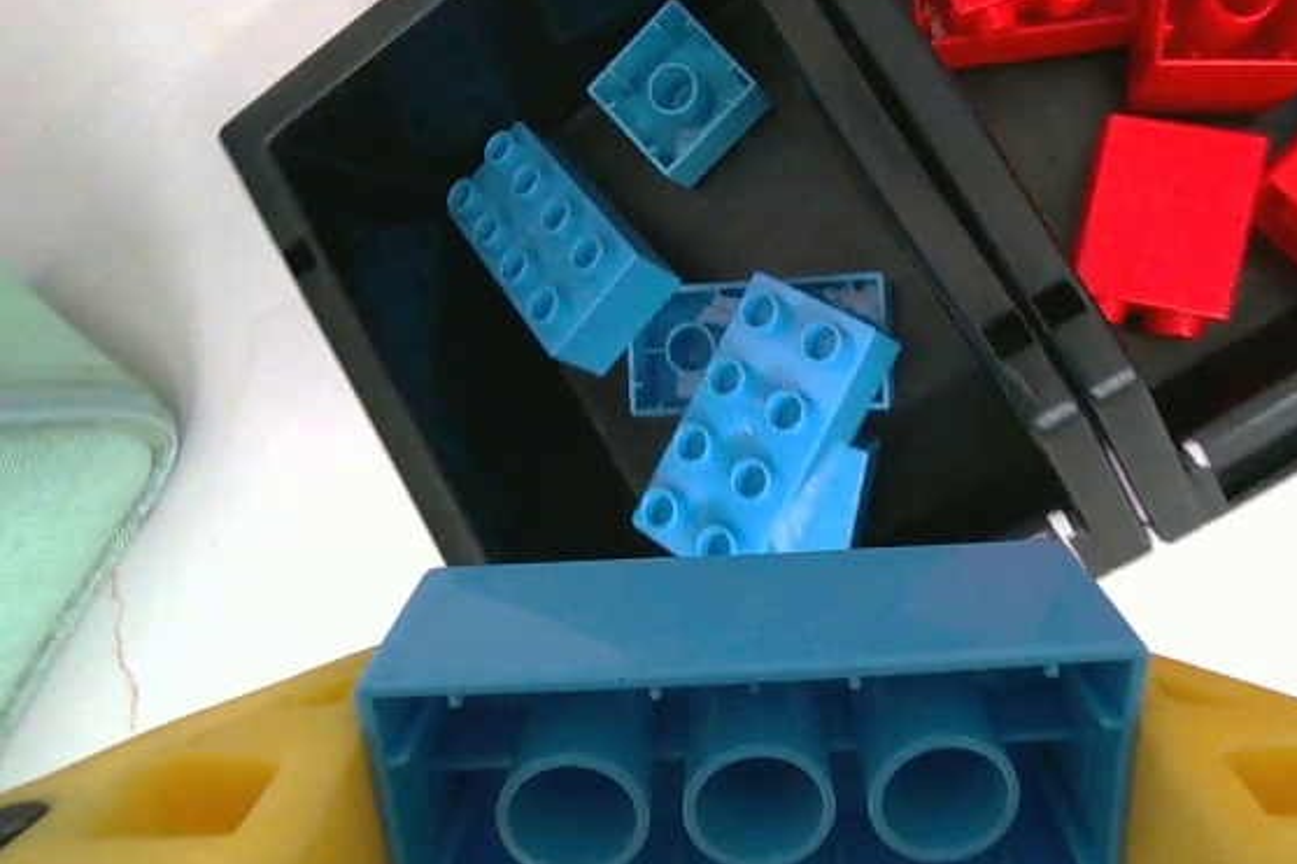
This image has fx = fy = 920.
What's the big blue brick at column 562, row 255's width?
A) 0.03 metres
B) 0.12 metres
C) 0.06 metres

A

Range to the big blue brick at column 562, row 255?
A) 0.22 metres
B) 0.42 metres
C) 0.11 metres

A

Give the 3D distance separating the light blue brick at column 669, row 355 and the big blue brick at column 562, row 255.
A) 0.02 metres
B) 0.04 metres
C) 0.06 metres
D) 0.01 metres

B

